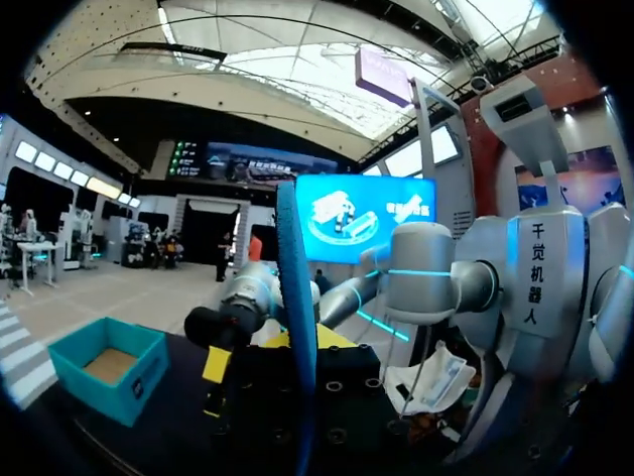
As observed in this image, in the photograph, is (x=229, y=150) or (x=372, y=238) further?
(x=229, y=150)

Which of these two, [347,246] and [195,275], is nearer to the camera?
[347,246]

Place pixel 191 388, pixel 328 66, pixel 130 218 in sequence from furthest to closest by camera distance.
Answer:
pixel 130 218, pixel 328 66, pixel 191 388

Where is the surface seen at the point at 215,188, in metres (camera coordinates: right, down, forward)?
(-3.728, -1.854, 7.067)

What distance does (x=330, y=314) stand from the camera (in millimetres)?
497

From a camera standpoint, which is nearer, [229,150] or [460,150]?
[460,150]

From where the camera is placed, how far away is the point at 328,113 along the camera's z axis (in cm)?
548.2

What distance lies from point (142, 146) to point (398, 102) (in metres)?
8.087

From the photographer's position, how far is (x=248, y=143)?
698.0 centimetres

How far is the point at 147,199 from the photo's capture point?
585.3cm

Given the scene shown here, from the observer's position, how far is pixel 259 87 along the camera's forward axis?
4870 mm

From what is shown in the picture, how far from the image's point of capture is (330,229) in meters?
1.517

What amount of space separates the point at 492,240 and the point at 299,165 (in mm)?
7747

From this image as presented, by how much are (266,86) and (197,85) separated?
2.064 meters

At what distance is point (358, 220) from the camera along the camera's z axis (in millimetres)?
1465

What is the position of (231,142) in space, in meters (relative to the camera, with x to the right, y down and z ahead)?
(-3.111, -3.506, 6.810)

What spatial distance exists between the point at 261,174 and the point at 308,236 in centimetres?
641.5

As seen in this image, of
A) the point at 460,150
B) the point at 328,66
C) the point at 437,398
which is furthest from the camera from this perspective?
the point at 328,66

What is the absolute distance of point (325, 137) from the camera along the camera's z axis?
20.423 feet

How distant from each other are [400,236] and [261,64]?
6018mm

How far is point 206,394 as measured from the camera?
0.463m

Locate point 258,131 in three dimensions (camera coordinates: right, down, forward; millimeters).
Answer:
(-1957, -3612, 6398)

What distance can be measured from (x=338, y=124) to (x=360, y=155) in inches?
54.22
